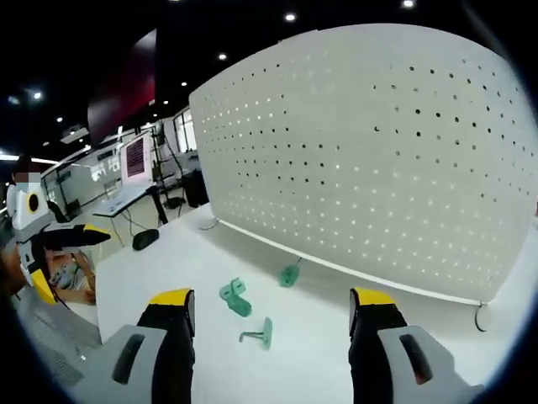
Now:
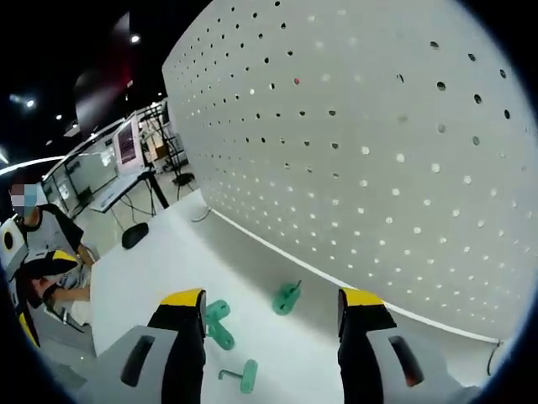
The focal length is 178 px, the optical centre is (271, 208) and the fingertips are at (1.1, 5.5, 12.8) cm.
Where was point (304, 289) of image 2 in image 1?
[303, 269]
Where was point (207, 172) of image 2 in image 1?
[222, 187]
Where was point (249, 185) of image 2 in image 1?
[261, 195]
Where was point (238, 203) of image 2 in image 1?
[249, 210]
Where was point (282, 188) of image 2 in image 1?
[288, 195]
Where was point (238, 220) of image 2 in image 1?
[246, 225]
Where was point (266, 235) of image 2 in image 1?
[270, 234]
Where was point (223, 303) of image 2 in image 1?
[238, 283]
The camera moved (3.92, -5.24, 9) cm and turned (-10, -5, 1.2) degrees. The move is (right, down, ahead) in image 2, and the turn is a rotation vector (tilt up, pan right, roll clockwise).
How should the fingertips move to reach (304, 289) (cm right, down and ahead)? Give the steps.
Match in image 1: (303, 269)
Lens distortion: small
Without the rotation = (303, 269) rotated by (10, 5, -1.2) degrees = (319, 236)
Disparity in y = 236 - 289 = -53 px
Pixels from centre = 236 - 208 = 28 px
Depth = (focal length * move down - pixels from centre * move ahead) / disparity = (178 * (-5.24) - 28 * 9) / (-53) = (-932.72 - 252) / (-53) = -1184.72 / (-53) = 22.4 cm
Right of the camera ~ 4.5 cm
Down from the camera ~ 11.0 cm
From the fingertips = (right, down, depth) - fingertips = (4.5, 11.0, 22.4) - (1.1, 5.5, 12.8) = (3.4, 5.5, 9.6) cm
Between the fingers? no
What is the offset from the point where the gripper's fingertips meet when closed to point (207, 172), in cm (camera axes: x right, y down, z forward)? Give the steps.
Match in image 1: (222, 187)
Lens distortion: too large to triangulate
Depth by eye ~ 31.9 cm
Right of the camera ~ -12.3 cm
Down from the camera ~ -6.7 cm
From the fingertips = (right, down, depth) - fingertips = (-12.3, -6.7, 31.9) - (1.1, 5.5, 12.8) = (-13.4, -12.2, 19.1) cm
Between the fingers? no
